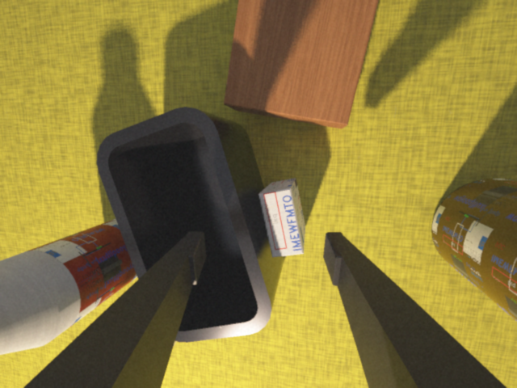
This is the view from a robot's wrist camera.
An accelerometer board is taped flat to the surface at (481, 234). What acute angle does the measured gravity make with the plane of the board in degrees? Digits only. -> 0
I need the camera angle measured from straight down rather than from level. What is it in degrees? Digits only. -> 15
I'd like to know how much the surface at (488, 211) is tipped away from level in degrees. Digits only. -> 90
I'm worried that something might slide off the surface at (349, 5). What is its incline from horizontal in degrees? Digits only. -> 0
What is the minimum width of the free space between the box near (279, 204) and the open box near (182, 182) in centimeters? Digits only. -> 0.4
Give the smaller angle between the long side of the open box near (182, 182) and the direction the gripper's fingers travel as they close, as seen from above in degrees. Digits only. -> 73
